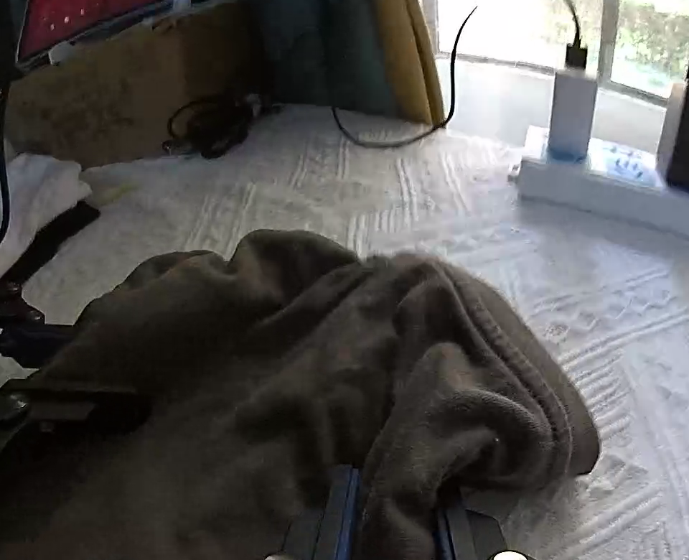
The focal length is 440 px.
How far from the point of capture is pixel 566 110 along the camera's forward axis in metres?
0.233

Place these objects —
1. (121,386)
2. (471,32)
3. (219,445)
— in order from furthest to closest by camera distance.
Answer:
(471,32), (121,386), (219,445)

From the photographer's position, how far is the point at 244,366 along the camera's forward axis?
150 millimetres

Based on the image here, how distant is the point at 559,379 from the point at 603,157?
0.196m

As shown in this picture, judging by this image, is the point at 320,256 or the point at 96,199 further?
the point at 96,199

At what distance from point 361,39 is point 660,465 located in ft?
1.186

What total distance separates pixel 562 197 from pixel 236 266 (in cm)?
19.3

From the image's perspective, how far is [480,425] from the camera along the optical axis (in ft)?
0.322

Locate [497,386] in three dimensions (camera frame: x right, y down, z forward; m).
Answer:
(0.040, 0.027, 0.108)

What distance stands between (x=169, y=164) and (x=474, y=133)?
264 millimetres

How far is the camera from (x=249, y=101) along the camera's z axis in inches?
15.37

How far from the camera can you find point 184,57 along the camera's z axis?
0.328 meters

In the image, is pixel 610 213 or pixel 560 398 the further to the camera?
pixel 610 213

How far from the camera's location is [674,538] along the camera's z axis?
0.295 feet

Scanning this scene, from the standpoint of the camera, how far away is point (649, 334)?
0.158 meters

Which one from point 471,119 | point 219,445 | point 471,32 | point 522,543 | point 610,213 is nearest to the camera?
point 522,543

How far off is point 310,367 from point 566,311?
11.4 centimetres

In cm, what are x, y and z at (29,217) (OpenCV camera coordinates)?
(-24.2, -6.1, 27.6)

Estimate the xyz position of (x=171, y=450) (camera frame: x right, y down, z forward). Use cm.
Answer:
(-5.8, 5.3, 12.8)

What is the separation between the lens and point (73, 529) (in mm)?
108

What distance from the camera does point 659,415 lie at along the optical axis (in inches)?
4.96

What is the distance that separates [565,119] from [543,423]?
0.696ft

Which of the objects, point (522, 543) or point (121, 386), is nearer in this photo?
point (522, 543)
